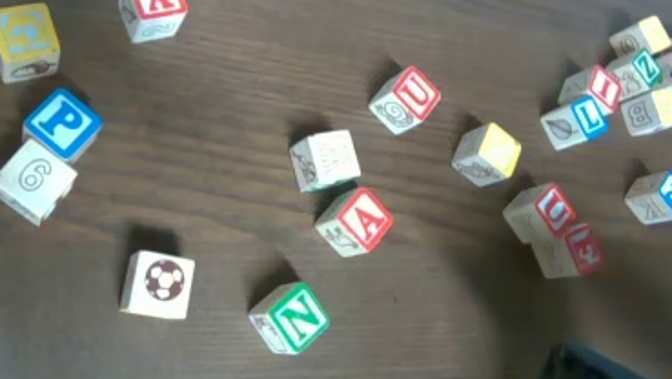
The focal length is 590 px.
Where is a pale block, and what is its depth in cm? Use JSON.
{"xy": [161, 274], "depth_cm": 30.5}
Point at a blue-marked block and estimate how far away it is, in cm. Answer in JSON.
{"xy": [64, 122], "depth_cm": 30.7}
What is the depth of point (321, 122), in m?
0.40
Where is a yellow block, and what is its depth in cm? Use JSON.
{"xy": [22, 31], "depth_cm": 31.1}
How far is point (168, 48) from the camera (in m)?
0.37
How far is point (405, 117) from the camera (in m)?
0.40
